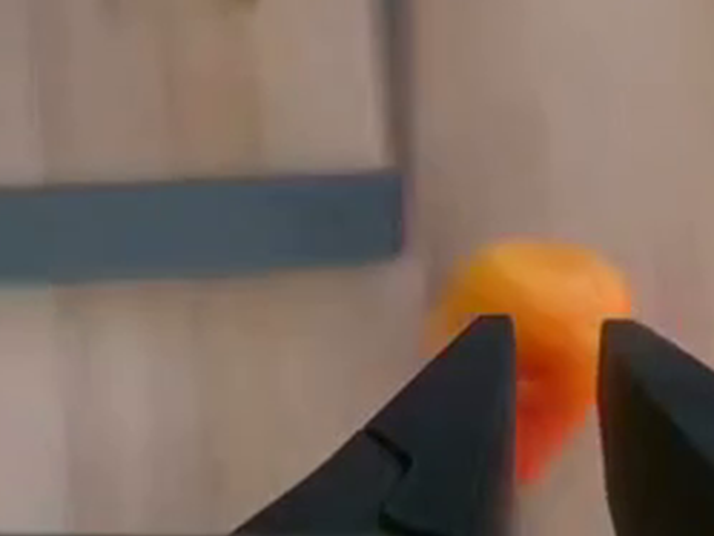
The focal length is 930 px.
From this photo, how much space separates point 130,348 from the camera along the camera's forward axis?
0.151 meters

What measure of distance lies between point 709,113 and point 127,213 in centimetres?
9.8

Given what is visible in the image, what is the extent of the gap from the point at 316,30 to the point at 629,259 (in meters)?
0.065

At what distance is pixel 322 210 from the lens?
0.501 feet

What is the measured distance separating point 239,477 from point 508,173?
64mm

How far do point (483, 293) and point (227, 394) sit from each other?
43 mm

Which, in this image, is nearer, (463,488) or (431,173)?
(463,488)

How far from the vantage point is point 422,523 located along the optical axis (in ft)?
0.203

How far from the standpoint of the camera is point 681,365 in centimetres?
8.8

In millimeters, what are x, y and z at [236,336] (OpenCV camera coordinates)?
(-18, 10, 150)

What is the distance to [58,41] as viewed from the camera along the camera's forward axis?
0.159 m

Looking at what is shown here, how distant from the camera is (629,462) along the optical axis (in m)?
0.088

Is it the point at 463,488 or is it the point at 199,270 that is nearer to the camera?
the point at 463,488

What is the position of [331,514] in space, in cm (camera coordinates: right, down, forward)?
(-0.1, 1.6, 6.3)

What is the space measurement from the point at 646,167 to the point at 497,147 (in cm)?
2.5

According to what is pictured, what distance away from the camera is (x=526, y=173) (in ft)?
0.497

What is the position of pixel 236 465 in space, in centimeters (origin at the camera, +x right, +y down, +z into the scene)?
(-1.8, 3.0, 14.8)

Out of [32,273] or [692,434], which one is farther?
[32,273]

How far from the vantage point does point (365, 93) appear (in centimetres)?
15.5

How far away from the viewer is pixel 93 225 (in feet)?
0.505

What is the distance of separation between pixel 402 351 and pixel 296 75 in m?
0.049
